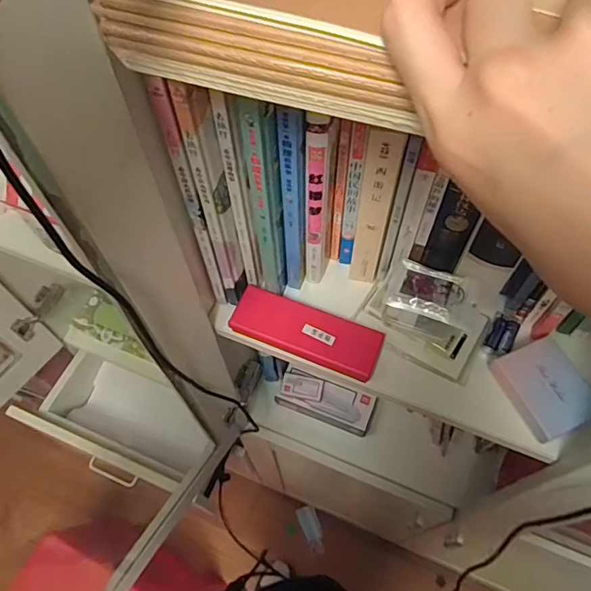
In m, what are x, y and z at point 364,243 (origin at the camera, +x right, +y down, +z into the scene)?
(0.073, -0.055, 0.523)

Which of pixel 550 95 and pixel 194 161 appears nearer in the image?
pixel 550 95

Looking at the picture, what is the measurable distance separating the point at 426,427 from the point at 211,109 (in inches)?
28.29

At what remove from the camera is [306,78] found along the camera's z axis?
18.6 cm

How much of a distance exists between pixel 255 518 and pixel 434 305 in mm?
1146

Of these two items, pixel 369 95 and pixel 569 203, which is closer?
pixel 569 203

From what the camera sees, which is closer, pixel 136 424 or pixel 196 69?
pixel 196 69

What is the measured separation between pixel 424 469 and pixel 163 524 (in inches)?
18.22

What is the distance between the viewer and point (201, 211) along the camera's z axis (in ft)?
1.420

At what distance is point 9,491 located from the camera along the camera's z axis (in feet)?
4.289

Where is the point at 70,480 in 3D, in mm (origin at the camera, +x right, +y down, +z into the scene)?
(-621, 511, 1366)

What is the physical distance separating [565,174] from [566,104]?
0.017 metres

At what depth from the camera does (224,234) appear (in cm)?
46.9

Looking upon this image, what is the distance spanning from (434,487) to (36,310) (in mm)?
765

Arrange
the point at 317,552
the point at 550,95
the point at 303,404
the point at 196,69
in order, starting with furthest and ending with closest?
1. the point at 317,552
2. the point at 303,404
3. the point at 196,69
4. the point at 550,95

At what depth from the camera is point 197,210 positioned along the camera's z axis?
0.432 m

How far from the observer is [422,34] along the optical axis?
14.3cm

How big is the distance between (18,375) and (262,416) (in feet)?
1.469

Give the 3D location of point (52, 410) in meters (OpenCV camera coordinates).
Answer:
(-0.474, 0.224, 0.965)

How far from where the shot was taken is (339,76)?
18.0 cm

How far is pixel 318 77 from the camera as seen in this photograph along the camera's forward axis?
18.4 cm

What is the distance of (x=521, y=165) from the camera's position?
0.426 feet

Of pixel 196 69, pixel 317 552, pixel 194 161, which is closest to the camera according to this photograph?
pixel 196 69
